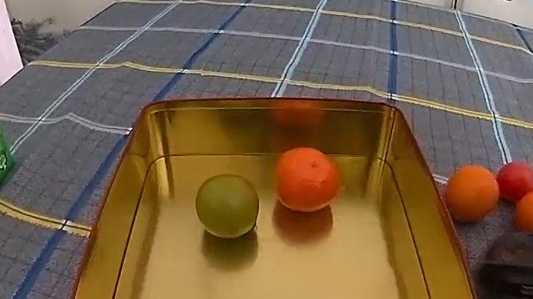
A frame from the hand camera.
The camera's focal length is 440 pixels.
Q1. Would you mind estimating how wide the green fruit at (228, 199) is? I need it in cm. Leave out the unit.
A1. 3.6

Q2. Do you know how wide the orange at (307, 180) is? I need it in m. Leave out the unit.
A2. 0.039

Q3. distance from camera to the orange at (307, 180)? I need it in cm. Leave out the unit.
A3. 26.0

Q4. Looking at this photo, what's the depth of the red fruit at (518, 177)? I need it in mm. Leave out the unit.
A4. 268

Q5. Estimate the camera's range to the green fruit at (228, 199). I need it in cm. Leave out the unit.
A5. 24.9

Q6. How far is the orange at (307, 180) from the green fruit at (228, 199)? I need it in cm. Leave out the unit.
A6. 4.9

